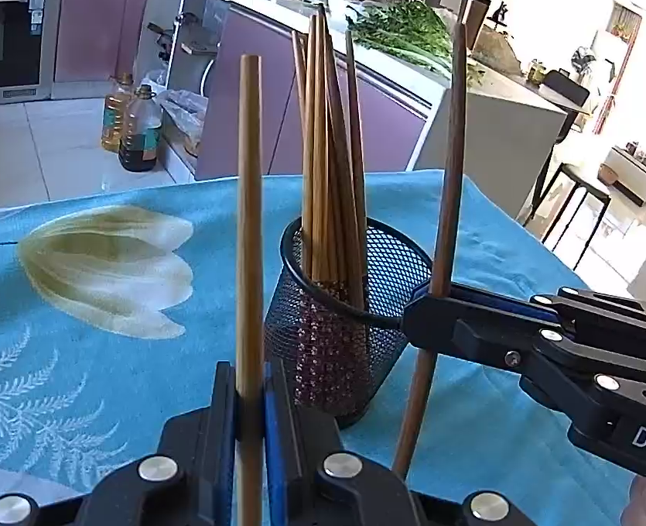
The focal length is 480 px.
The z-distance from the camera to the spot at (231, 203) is 0.405m.
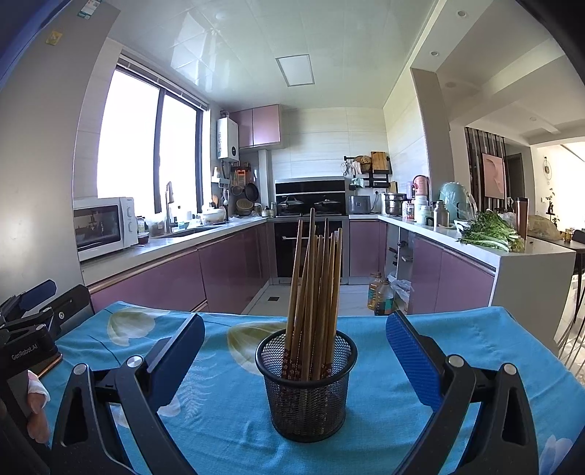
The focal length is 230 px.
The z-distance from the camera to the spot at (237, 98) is 2.208m.
